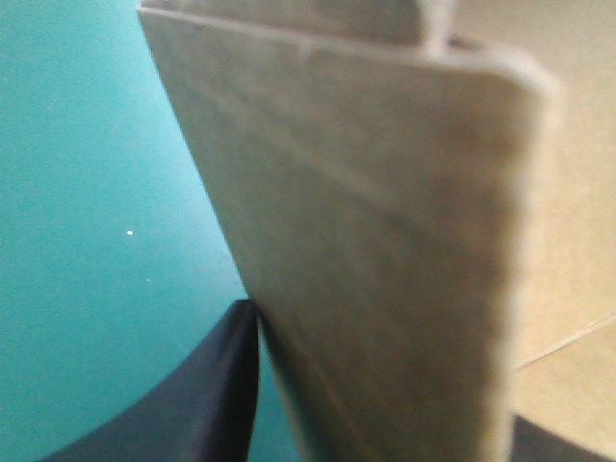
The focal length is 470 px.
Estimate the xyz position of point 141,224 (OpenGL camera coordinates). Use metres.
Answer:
(-0.119, -0.013, -0.348)

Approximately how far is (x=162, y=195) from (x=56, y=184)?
0.08 metres

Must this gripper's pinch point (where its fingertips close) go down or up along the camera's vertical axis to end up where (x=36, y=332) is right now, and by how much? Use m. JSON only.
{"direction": "down", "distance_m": 0.053}

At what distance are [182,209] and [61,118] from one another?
0.390 ft

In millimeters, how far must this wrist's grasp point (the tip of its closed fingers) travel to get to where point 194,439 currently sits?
59

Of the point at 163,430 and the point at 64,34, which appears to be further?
the point at 64,34

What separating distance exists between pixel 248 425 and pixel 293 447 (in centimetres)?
24.1

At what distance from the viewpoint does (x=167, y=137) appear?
1.205ft

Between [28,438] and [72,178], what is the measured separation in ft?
0.58

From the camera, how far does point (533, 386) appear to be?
0.598 feet

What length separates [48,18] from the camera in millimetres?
391

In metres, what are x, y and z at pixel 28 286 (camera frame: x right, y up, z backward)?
(-0.191, -0.055, -0.334)

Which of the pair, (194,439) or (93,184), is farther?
(93,184)

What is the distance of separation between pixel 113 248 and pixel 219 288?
0.08 metres

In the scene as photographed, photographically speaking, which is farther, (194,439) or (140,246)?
(140,246)

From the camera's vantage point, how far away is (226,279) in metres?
0.34

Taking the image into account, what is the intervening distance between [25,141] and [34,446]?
0.697 feet

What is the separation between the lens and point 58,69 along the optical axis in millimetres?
379

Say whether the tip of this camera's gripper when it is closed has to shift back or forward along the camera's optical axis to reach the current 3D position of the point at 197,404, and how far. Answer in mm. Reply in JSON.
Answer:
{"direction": "back", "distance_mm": 47}

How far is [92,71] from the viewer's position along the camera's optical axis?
380 mm

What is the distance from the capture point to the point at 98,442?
63mm

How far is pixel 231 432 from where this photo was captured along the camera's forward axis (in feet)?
0.28

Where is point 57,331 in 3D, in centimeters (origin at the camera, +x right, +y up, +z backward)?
(-16.8, -8.5, -32.7)

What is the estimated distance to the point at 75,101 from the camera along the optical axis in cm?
37.2

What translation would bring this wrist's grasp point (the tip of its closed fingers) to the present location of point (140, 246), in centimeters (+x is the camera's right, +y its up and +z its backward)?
(-12.0, 0.3, -22.4)
